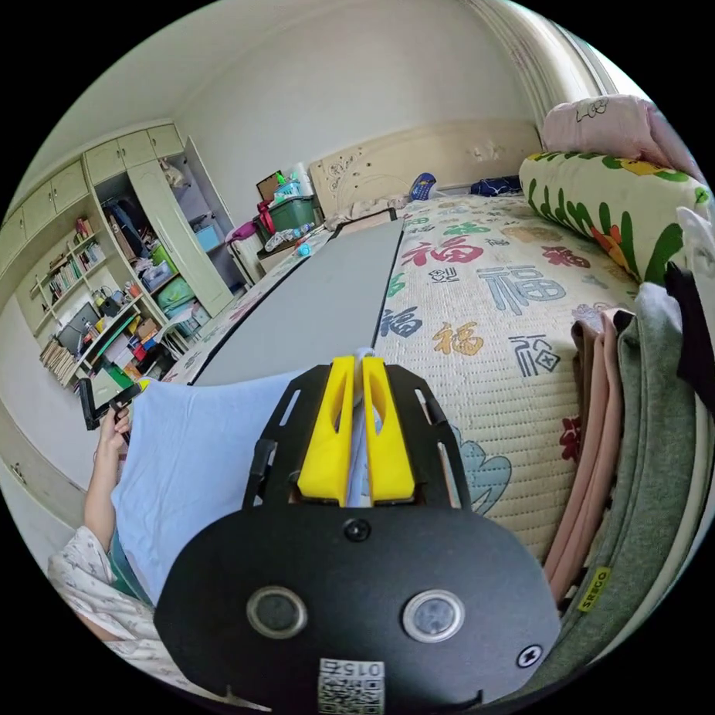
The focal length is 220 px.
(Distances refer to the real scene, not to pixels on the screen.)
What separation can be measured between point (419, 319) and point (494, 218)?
2.702 feet

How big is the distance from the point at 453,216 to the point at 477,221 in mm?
188

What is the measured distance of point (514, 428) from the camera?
0.192 metres

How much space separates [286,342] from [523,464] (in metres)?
0.461

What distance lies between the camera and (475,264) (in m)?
0.466

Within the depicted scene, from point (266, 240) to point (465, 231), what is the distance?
228.7 cm

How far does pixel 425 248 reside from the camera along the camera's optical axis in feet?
2.113

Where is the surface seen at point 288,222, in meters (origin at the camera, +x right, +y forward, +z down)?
(-0.728, 1.954, -1.411)

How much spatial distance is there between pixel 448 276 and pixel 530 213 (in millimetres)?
857

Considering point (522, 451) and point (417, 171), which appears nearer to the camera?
point (522, 451)

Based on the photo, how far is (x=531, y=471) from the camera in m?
0.154

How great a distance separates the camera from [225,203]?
218.9cm

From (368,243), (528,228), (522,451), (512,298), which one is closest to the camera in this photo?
(522,451)

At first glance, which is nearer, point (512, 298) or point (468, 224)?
point (512, 298)

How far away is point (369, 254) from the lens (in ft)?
2.465

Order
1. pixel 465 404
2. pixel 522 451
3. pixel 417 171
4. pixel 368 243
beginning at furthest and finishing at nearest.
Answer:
pixel 417 171 > pixel 368 243 > pixel 465 404 > pixel 522 451

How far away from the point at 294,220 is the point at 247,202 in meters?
1.003

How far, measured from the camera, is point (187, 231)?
2.034m

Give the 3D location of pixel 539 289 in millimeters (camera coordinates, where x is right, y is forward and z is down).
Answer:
(359, 324, -136)

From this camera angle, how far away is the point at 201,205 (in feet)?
7.134

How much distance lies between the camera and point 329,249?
3.498 feet

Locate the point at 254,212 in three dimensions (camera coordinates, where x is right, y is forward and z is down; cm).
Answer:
(-133.3, 224.9, -186.6)

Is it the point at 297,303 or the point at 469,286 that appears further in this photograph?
the point at 297,303
